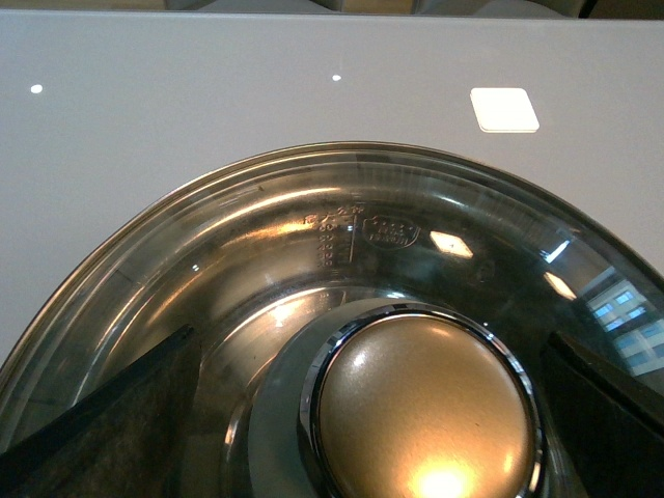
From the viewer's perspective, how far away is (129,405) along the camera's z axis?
73 mm

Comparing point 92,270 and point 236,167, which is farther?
point 236,167

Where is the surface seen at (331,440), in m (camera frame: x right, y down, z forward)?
(0.000, 0.032, 0.072)

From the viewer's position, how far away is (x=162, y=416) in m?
0.082

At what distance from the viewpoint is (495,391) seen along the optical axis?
0.078 meters

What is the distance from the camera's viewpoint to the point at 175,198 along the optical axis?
156 mm

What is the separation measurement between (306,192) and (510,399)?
0.391 feet

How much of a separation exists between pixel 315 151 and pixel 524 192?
0.281 feet

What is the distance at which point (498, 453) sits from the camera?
0.240 feet

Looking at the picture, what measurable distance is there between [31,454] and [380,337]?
0.059 m

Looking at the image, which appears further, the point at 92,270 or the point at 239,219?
the point at 239,219

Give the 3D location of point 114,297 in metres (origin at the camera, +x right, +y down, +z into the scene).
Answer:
(-0.075, 0.015, 0.143)

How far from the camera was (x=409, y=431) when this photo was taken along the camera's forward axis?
0.073 metres

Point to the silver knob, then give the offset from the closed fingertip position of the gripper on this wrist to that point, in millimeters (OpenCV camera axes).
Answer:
[425,410], offset (8, 7, -27)

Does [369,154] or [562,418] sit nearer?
[562,418]

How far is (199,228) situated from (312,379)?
4.03 inches

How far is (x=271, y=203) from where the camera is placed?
0.172m

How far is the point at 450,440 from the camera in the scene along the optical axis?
0.073 meters
